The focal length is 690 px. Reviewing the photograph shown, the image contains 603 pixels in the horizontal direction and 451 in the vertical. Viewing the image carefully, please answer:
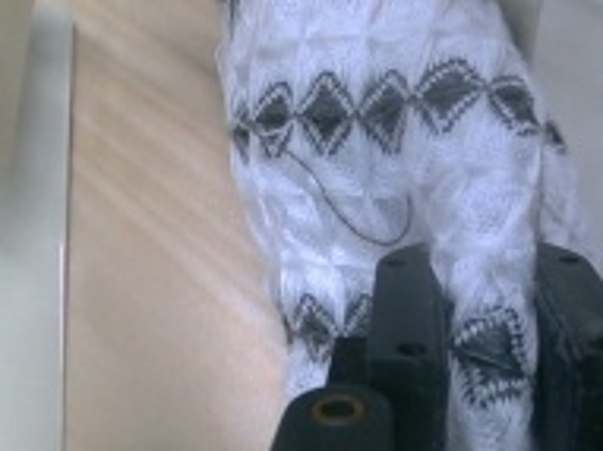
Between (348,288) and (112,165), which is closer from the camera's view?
(348,288)

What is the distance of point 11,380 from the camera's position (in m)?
0.138

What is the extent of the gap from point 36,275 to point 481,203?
98 millimetres

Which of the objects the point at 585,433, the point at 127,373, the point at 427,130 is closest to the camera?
the point at 585,433

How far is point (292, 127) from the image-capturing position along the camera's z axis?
11.3 cm

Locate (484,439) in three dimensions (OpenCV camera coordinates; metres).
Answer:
(0.022, 0.026, 0.078)

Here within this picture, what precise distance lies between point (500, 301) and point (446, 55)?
0.039 metres

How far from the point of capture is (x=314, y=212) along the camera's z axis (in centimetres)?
11.2

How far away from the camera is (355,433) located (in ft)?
0.216

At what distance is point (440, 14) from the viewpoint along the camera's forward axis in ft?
0.349

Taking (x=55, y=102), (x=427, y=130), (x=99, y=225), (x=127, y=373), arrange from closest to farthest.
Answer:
(x=427, y=130) → (x=127, y=373) → (x=99, y=225) → (x=55, y=102)

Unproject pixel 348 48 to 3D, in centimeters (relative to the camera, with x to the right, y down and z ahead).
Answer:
(0.8, -2.8, 11.1)

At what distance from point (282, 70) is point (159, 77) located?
0.224 ft

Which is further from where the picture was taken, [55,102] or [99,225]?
[55,102]

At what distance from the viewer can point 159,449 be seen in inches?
4.93

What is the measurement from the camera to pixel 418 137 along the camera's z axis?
0.100 meters

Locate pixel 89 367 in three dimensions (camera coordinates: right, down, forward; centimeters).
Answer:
(-3.9, 2.7, 13.6)

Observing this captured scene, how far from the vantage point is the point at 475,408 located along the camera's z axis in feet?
0.262

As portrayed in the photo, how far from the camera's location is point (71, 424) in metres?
0.131

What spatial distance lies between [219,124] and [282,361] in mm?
68

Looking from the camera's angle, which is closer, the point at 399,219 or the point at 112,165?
the point at 399,219

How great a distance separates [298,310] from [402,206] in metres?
0.024

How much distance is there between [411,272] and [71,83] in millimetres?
120
